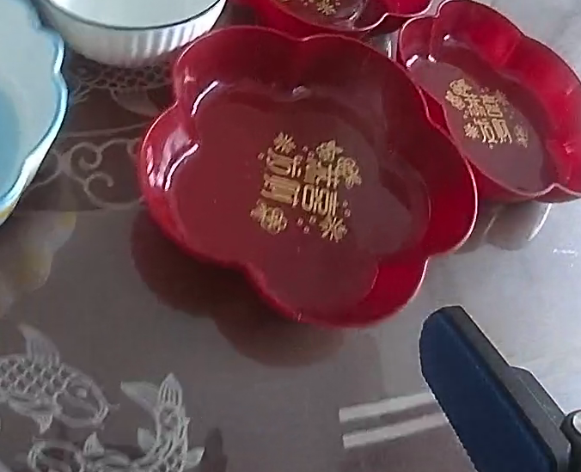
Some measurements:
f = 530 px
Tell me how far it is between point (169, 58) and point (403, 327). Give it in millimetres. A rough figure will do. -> Taking depth into account, point (169, 58) and point (403, 327) are 193 mm apart.
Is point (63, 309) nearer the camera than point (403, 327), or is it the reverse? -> Checking point (63, 309) against point (403, 327), the one with less depth is point (63, 309).
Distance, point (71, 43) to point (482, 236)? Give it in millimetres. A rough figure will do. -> Measured point to point, point (71, 43) and point (482, 236) are 268 mm apart.
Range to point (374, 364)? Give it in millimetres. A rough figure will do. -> From the lens, point (374, 364) is about 263 mm away.
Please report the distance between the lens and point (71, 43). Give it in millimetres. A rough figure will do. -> From the lens, point (71, 43) is about 250 mm away.
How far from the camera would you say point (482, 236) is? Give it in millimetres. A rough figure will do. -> The range from the camera to point (482, 236) is 319 mm.
